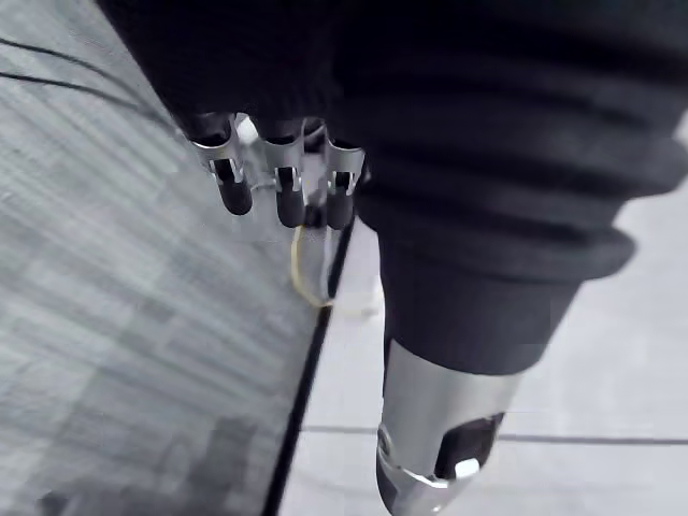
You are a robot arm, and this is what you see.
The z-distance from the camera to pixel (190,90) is 2.8in.
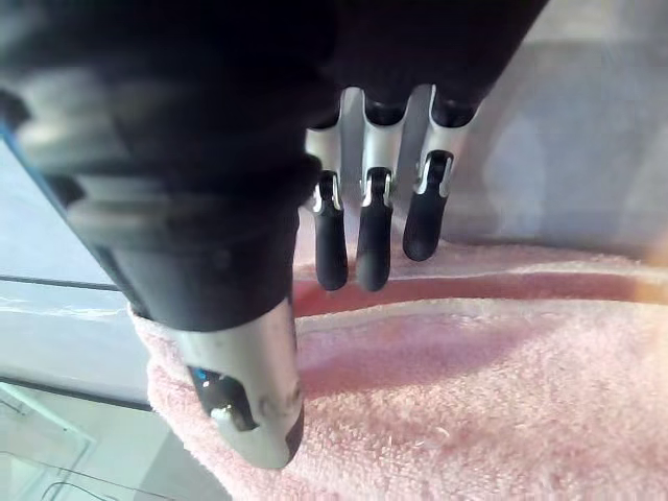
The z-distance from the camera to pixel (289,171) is 2.1in.
